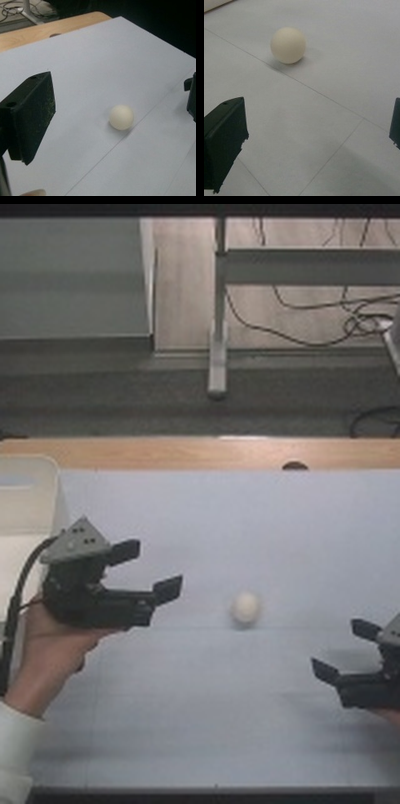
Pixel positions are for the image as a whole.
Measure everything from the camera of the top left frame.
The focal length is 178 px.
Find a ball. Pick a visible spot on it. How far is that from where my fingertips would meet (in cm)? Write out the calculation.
Where the fingertips would meet: pixel (117, 90), depth ≈ 10.8 cm
Ball: pixel (121, 117), depth ≈ 26.7 cm
Forward = object depth − fingertip depth = 26.7 − 10.8 = 15.9 cm
Right of the fingertips ≈ 1.2 cm
Down from the fingertips ≈ 3.3 cm
Distance = √(forward² + right² + down²) = √(15.9² + 1.2² + 3.3²) = 16.3 cm
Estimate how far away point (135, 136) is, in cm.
28.9
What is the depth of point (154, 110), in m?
0.339
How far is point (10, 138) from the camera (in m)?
0.073
